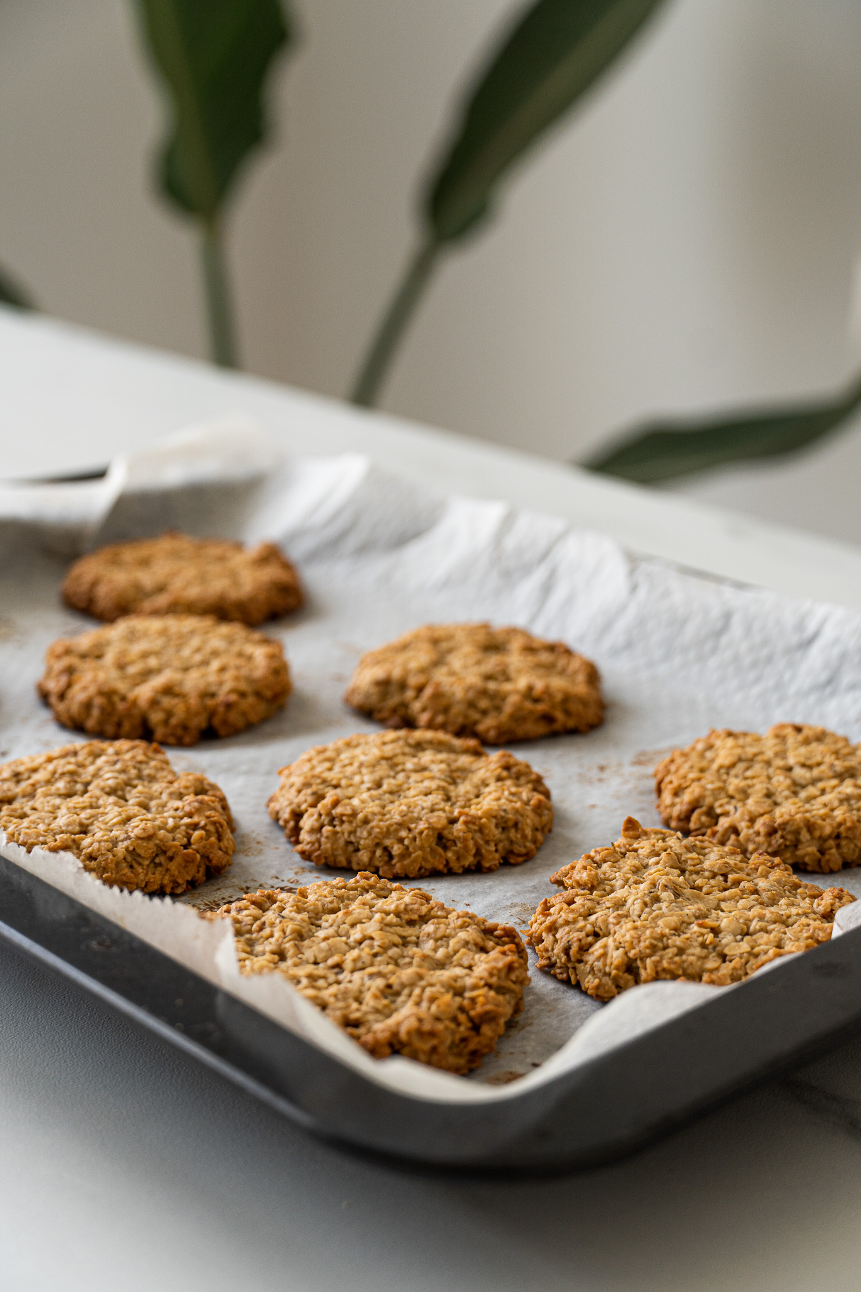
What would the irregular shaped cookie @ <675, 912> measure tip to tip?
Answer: 0.080 m
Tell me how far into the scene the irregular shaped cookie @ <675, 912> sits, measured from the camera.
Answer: 0.516 m
